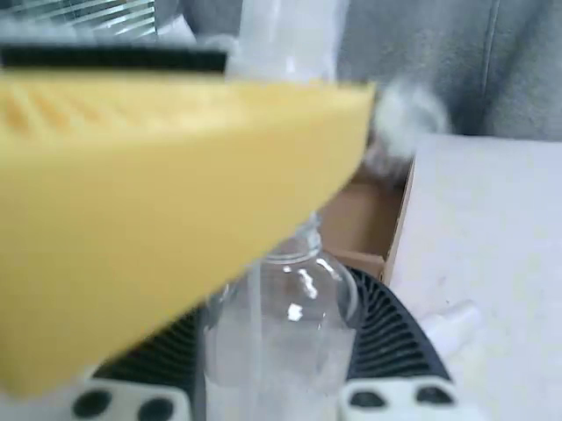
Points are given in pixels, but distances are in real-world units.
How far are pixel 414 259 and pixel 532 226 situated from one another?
93 mm

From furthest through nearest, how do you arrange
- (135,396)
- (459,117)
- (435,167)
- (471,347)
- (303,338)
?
(459,117), (435,167), (471,347), (303,338), (135,396)

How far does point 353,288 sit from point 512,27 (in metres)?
0.363

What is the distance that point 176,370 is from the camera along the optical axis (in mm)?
84

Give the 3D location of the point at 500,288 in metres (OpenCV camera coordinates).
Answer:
(0.127, 0.047, 0.239)

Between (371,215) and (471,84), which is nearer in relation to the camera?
(371,215)

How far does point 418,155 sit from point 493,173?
0.211 feet

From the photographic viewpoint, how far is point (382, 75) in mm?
393

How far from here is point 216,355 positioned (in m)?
0.104

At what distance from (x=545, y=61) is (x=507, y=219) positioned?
0.168 m

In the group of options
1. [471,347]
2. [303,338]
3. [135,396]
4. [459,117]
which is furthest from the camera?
[459,117]

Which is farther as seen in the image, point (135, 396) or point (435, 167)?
point (435, 167)

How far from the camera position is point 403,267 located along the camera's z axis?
0.843 feet

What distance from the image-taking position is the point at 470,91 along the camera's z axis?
0.413m

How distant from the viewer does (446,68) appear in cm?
39.9

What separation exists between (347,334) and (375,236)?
0.184 meters

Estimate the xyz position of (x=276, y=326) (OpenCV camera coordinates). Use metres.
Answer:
(-0.003, 0.031, 0.104)

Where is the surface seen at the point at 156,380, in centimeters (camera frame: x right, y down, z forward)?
(-2.7, 3.5, 8.1)

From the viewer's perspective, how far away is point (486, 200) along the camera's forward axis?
1.009ft

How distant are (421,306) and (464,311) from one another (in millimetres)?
23

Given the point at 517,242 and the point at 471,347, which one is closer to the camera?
the point at 471,347

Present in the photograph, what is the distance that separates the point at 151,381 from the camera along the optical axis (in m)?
0.080

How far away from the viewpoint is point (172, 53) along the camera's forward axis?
0.073 meters
